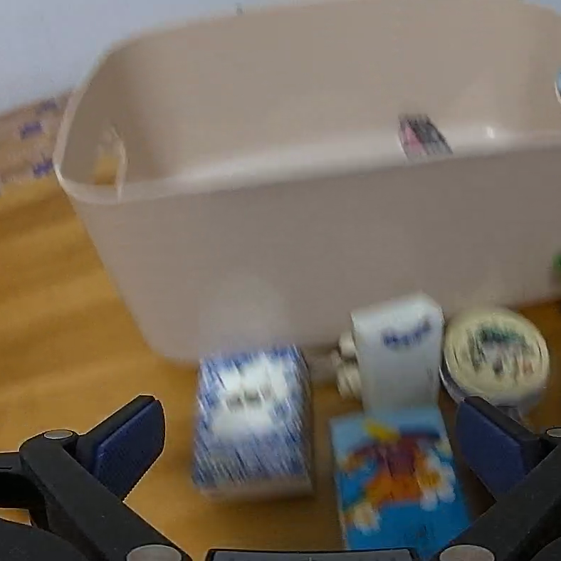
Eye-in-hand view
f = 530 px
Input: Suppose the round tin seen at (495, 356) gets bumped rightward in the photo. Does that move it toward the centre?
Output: no
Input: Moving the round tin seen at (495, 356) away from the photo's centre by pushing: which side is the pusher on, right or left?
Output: left
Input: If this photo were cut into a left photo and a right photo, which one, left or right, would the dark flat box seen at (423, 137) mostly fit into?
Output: right
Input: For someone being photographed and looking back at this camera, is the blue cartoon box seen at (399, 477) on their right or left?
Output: left
